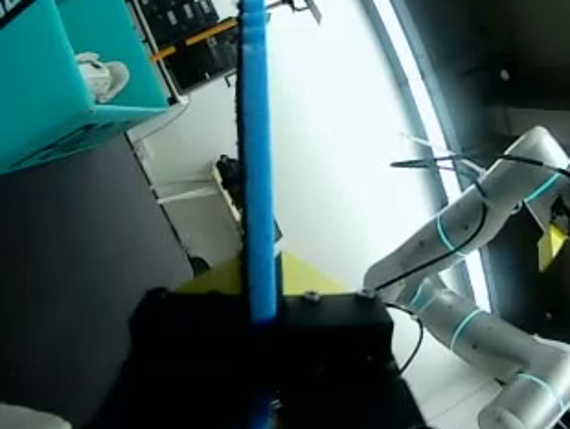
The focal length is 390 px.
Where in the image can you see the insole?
(256, 146)

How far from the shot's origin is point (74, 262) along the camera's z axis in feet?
1.388

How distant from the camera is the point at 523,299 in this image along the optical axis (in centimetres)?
393.1

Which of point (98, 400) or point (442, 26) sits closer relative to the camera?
point (98, 400)

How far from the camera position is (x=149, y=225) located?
0.780 m

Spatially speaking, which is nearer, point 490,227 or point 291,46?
point 490,227

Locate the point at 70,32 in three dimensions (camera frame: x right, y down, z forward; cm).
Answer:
(-39.1, -31.1, 56.6)

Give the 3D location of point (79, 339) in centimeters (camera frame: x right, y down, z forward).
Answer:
(-21.3, 14.9, 36.6)

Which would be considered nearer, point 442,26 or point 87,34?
point 87,34

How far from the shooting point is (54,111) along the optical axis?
0.820 ft

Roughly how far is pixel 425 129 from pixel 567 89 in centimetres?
132.9

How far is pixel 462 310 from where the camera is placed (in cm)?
64.5

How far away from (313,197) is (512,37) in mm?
2220

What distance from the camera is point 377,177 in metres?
3.440

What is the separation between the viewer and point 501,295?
390.9cm

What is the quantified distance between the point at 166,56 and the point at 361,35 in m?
1.723

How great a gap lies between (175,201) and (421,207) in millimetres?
2282

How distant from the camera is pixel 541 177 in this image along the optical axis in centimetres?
51.4
